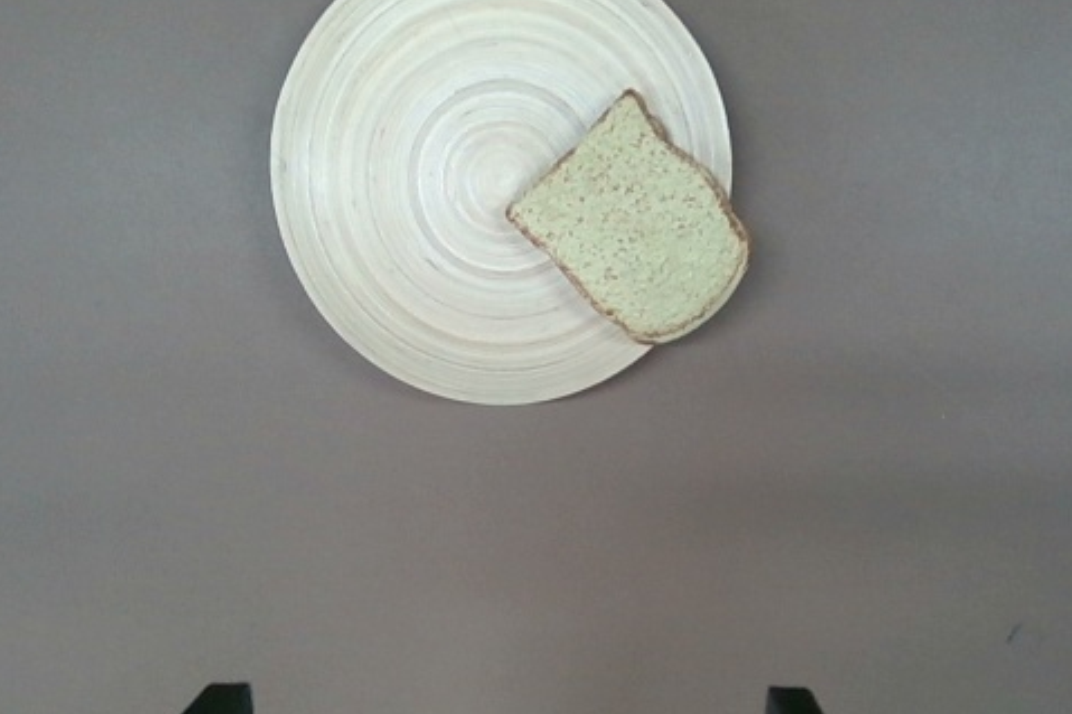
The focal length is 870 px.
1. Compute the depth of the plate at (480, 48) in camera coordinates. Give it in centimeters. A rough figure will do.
57 cm.
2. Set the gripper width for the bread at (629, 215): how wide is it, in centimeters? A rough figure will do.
14 cm.
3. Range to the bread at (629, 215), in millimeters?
562 mm.
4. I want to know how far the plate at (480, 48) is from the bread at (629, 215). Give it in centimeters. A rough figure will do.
15 cm.
